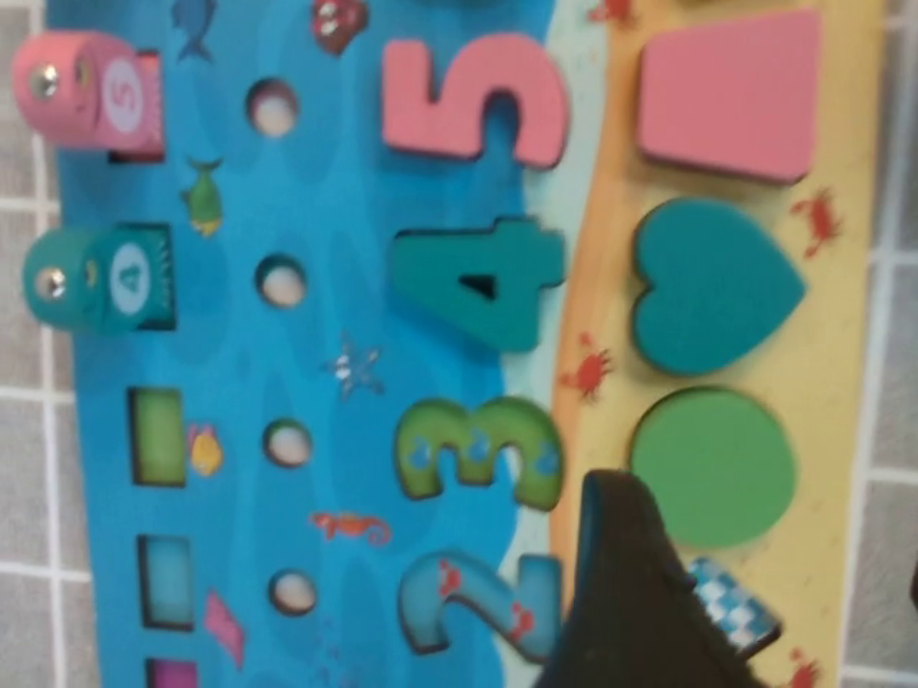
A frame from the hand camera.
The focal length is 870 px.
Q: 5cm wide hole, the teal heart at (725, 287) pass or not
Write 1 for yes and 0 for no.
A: 1
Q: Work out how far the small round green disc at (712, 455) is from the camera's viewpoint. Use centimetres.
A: approximately 18.9cm
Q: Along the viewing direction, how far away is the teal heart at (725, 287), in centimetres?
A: approximately 18.3cm
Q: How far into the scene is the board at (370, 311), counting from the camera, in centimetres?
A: approximately 20.4cm
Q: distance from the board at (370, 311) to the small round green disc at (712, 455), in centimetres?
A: approximately 8.3cm
